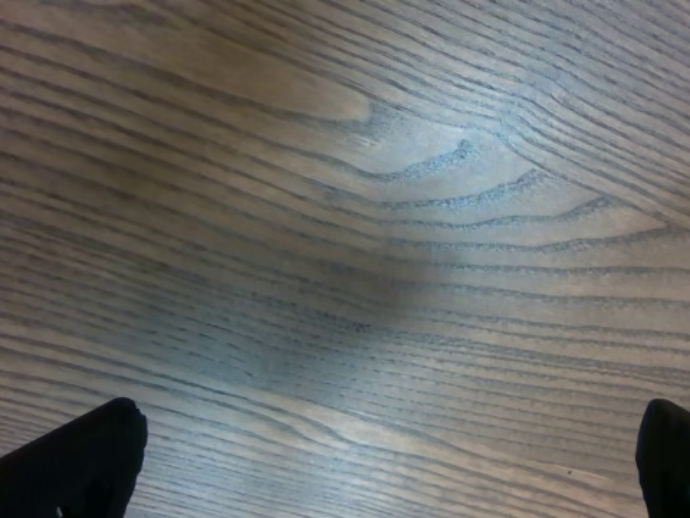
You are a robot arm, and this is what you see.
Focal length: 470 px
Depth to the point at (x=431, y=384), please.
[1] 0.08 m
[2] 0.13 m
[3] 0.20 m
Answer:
[3] 0.20 m
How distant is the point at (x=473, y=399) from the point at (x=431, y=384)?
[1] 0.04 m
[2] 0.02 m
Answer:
[2] 0.02 m
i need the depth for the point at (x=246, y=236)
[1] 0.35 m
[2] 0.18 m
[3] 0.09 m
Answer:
[2] 0.18 m
